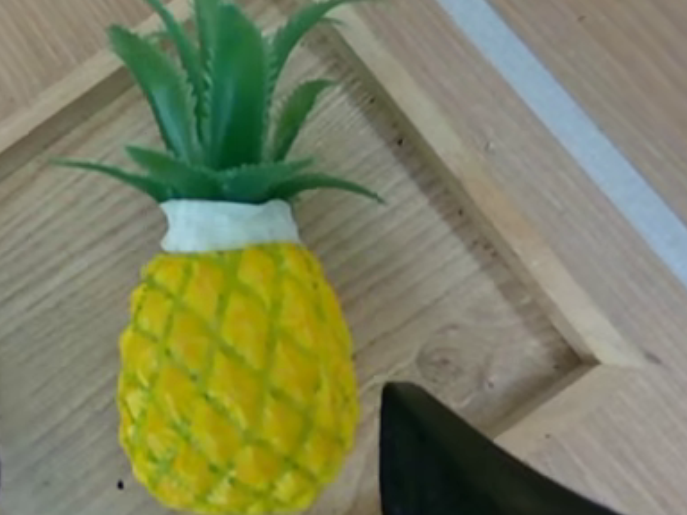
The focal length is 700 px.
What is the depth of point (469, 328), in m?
0.197
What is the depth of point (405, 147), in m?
0.207
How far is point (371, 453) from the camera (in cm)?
19.5
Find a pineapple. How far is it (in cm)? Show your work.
Location: (237, 397)
Edge pixels: (188, 509), (233, 2)
Size in pixels = √((233 - 188)² + (509 - 2)²) = 509 px
True size ≈ 11.0 cm
Distance = focal length · true size / size in pixels = 700 · 11.0 / 509 = 15.1 cm
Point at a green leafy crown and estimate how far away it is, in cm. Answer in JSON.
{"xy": [210, 92], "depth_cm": 15.5}
